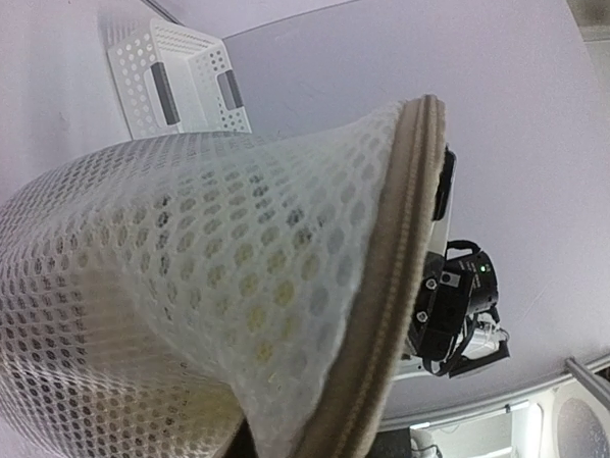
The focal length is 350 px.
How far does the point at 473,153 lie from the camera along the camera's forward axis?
716 millimetres

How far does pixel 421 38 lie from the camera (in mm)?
711

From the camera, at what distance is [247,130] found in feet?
2.176

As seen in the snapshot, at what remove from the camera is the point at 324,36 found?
0.748 m

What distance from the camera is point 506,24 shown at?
667 mm

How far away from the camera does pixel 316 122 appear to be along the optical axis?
0.770 metres

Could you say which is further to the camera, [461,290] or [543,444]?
[543,444]

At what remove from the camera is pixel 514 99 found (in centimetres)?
68.6

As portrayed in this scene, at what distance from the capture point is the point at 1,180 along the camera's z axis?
0.698ft

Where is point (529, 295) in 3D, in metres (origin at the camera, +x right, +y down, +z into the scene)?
(0.546, 0.164, 0.717)

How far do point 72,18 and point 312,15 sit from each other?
60.0cm

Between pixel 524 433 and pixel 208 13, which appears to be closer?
pixel 208 13

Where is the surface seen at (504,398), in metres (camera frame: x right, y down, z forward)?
(0.516, 0.442, 0.729)

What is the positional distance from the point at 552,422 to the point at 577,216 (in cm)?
349.9

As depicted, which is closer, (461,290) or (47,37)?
(461,290)

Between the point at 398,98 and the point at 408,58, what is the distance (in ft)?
0.346

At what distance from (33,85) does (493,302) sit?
1.594ft
